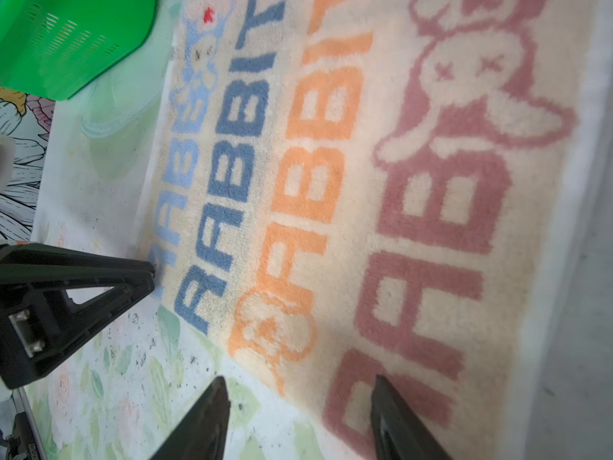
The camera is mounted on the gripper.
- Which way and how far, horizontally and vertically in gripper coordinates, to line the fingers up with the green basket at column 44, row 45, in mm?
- Move the gripper 260 mm left and 140 mm up.
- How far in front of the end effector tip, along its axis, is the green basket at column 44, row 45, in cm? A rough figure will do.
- 27 cm from the fingertips.
